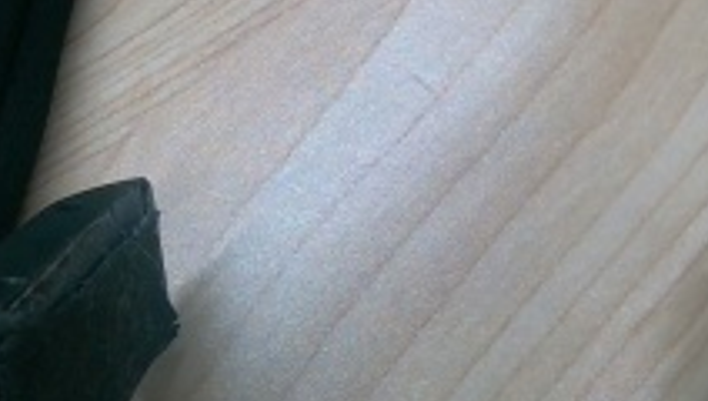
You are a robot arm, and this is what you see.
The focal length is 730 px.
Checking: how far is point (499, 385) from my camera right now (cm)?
9.3 centimetres
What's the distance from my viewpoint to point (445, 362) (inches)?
3.7 inches
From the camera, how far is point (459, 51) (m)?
0.117 metres
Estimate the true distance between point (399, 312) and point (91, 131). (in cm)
5.5 centimetres
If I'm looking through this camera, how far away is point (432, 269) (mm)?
101 millimetres
